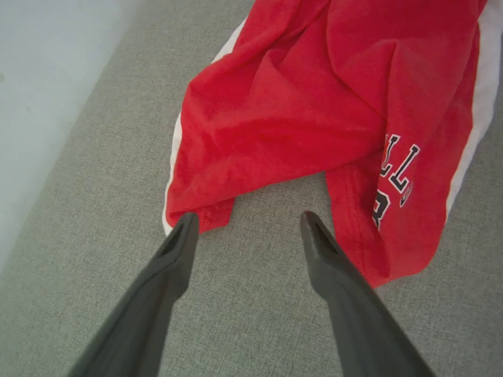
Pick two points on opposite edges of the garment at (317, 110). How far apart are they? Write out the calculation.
Actual size ~ 21.3 cm
Edge pixels: (193, 78), (473, 152)
Size in the image = sqrt((473 - 193)**2 + (152 - 78)**2) = 290 px
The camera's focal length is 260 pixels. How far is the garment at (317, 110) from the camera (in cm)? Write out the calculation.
Depth = focal length * actual size / size in the image = 260 * 21.3 / 290 = 19.1 cm
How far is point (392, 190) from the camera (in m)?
0.15
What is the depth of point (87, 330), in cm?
21.2
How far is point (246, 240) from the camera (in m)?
0.20
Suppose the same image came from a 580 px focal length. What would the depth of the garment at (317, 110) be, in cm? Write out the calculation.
Depth = focal length * actual size / size in the image = 580 * 21.3 / 290 = 42.6 cm
